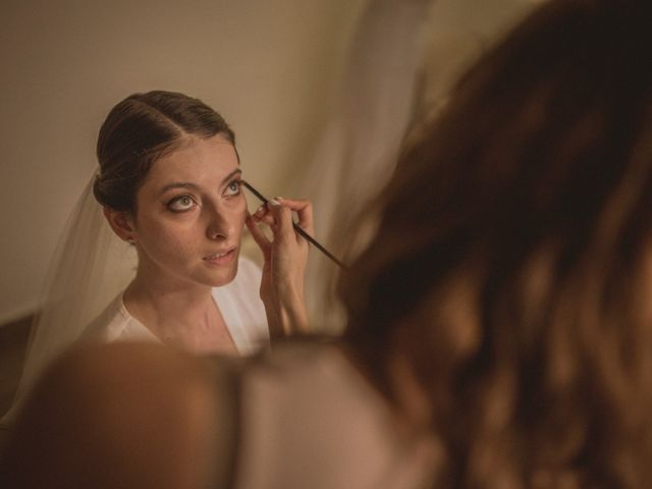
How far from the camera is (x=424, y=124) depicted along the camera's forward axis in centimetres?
36

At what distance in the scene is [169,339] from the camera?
39.4 inches

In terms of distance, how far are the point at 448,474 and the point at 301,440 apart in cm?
10

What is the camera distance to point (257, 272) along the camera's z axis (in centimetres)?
120

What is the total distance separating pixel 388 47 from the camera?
53.5 inches

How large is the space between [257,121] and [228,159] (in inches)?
25.0

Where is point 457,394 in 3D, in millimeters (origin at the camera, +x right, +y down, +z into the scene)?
(74, 85, 312)

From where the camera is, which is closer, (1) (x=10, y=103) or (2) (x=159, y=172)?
(2) (x=159, y=172)

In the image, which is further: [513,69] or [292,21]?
[292,21]

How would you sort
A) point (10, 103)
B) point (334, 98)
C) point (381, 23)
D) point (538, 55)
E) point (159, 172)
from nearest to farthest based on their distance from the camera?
point (538, 55) < point (159, 172) < point (10, 103) < point (381, 23) < point (334, 98)

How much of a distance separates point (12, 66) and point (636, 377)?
1.08 metres

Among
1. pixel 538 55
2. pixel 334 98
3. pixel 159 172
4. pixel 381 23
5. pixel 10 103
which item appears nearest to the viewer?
pixel 538 55

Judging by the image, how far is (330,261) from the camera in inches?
23.6

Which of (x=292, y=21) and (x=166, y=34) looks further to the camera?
(x=292, y=21)

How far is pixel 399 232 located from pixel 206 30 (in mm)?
1058

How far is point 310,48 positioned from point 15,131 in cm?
82

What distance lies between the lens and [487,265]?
0.98 feet

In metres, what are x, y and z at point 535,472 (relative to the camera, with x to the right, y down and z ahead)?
(0.12, 0.14, 0.33)

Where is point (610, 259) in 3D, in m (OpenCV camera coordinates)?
(0.15, 0.01, 0.29)

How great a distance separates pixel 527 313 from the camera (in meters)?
0.30

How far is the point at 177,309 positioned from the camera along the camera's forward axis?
1.02 m

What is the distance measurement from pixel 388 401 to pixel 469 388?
0.05m

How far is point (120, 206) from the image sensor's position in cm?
90
